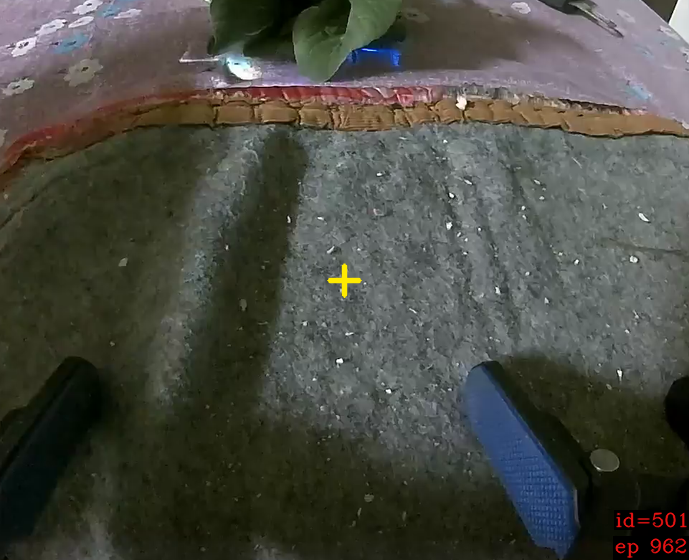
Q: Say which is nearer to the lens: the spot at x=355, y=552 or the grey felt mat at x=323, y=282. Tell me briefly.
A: The spot at x=355, y=552, by the look of it.
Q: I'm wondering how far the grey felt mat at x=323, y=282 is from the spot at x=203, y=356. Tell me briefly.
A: Somewhere around 41 mm.
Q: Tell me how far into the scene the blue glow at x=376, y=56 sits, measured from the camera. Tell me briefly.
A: Estimated at 205 mm.
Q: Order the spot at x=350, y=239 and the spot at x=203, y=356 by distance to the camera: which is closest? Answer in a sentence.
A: The spot at x=203, y=356 is in front.
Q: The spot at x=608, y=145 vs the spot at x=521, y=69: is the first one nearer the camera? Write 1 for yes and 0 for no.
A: 1
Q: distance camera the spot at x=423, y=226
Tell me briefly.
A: 145 mm or so.
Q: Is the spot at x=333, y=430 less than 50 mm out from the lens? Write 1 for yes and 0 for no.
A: 0
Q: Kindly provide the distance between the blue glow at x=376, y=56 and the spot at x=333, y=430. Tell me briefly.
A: Somewhere around 181 mm.
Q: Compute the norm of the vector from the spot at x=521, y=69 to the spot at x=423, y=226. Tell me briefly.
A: Straight line: 150 mm.
